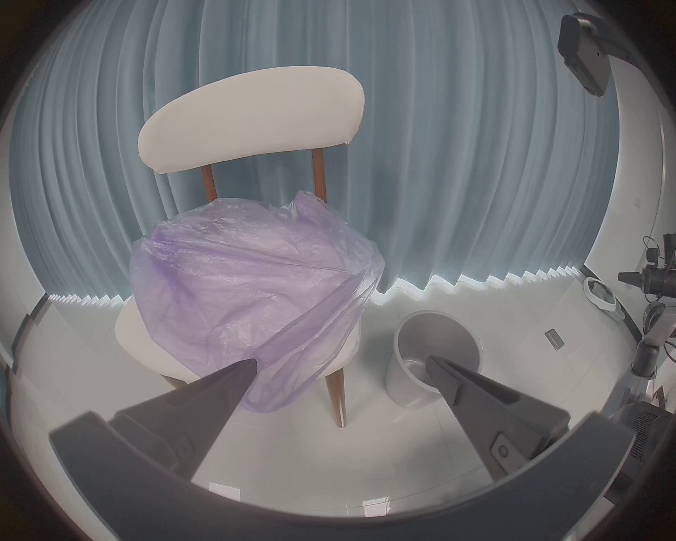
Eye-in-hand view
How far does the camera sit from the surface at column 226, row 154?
36.4 centimetres.
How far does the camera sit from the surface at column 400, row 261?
91.9 centimetres.
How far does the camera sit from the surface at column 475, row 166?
59.4 centimetres.
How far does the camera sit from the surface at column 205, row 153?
34.2 centimetres.
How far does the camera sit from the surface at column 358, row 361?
69.0 centimetres.
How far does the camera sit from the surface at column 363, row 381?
61.2 centimetres.
